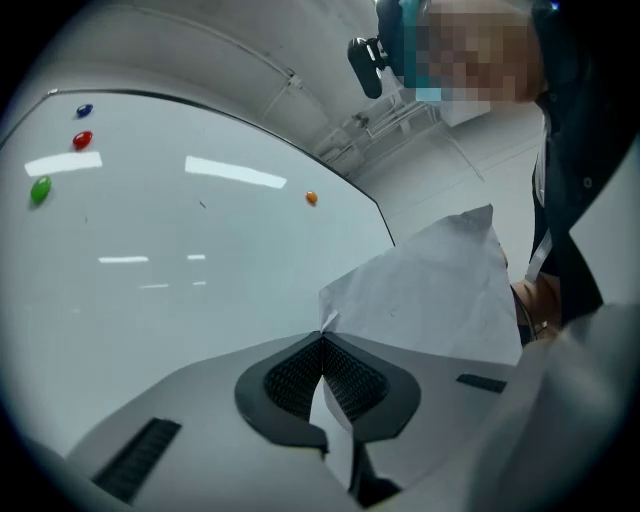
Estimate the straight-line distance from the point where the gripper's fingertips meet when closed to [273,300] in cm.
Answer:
9.0

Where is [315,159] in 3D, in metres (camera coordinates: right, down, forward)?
(-0.015, -0.296, 0.420)

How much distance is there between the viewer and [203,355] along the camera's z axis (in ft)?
0.327

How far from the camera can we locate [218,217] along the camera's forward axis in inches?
6.21

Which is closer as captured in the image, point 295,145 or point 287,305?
point 287,305

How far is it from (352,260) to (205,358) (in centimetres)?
30.9

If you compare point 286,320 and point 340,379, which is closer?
point 340,379

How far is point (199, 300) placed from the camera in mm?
117

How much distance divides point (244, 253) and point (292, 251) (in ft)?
0.241

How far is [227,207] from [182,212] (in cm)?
5.5

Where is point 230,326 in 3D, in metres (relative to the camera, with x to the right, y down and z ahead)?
(-0.088, 0.070, 0.128)

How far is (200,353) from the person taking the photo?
99 mm

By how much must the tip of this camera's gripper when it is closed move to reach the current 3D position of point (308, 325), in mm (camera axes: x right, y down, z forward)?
(-24, 42, 84)

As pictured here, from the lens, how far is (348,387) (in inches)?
2.47

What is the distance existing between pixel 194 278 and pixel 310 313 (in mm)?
149

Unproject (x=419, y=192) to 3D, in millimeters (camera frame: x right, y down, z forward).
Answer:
(1417, -901, 1844)

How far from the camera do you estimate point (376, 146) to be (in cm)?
196.9

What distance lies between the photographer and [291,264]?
213 mm

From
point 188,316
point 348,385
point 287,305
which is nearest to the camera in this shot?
point 348,385

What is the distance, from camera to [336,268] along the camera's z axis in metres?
0.286

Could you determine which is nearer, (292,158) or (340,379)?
(340,379)

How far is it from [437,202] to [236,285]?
240.9cm

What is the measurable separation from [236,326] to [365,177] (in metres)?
2.752

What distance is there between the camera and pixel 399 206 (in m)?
2.027

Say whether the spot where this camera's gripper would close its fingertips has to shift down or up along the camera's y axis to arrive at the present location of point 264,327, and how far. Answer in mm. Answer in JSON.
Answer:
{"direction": "down", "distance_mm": 26}

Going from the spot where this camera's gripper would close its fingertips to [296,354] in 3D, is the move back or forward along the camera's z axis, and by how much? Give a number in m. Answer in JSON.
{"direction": "back", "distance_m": 0.043}

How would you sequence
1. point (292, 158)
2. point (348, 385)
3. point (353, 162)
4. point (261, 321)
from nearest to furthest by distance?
point (348, 385) → point (261, 321) → point (292, 158) → point (353, 162)
